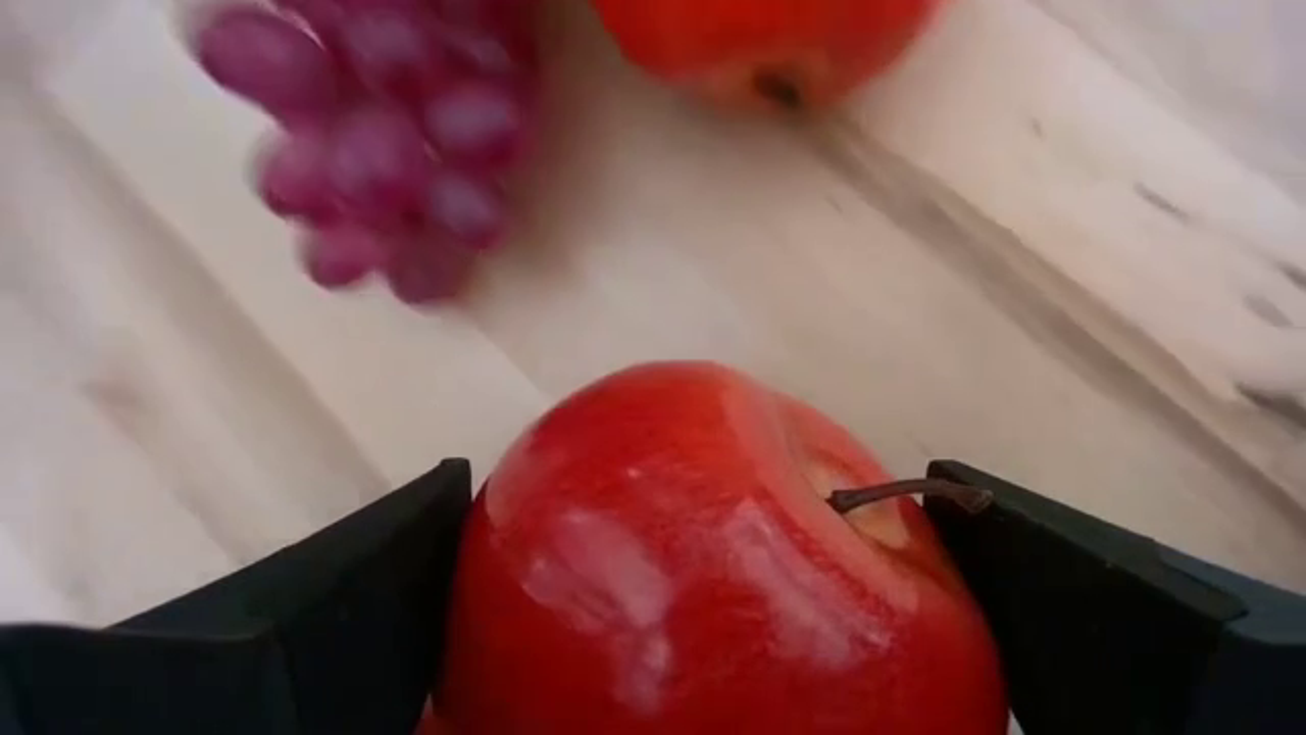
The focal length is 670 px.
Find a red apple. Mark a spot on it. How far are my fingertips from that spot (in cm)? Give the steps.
Where the fingertips would meet: at (712, 484), depth ≈ 10.9 cm
Red apple: at (682, 605), depth ≈ 7.1 cm
Ahead = object depth − fingertip depth = 7.1 − 10.9 = -3.8 cm
Right of the fingertips ≈ -0.7 cm
Down from the fingertips ≈ 0.6 cm
Total distance = √(ahead² + right² + down²) = √((-3.8)² + (-0.7)² + 0.6²) = 3.9 cm
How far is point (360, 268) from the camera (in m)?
0.136
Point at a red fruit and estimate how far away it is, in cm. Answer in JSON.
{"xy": [782, 54], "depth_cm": 11.3}
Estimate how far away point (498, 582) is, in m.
0.079
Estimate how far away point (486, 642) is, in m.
0.078
